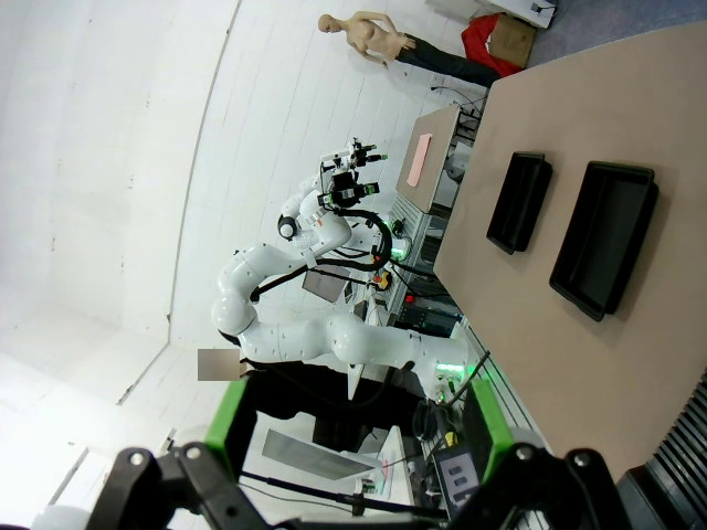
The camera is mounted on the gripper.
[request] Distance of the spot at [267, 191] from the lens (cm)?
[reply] 346.6 cm
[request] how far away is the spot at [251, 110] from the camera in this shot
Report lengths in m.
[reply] 3.248 m
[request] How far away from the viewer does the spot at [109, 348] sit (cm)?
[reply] 320.2 cm
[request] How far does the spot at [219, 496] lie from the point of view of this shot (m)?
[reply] 0.079 m
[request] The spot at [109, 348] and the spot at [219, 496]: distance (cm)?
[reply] 392.4 cm
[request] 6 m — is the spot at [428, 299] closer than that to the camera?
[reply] Yes
